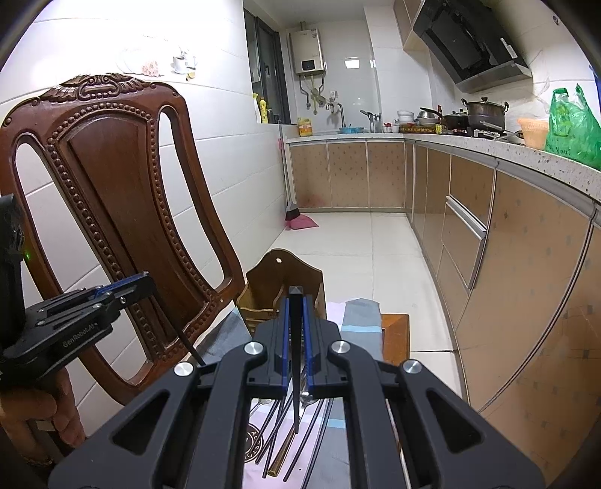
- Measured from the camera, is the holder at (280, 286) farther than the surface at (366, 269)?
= Nope.
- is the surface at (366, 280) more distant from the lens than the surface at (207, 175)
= Yep.
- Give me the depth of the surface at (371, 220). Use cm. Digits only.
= 206
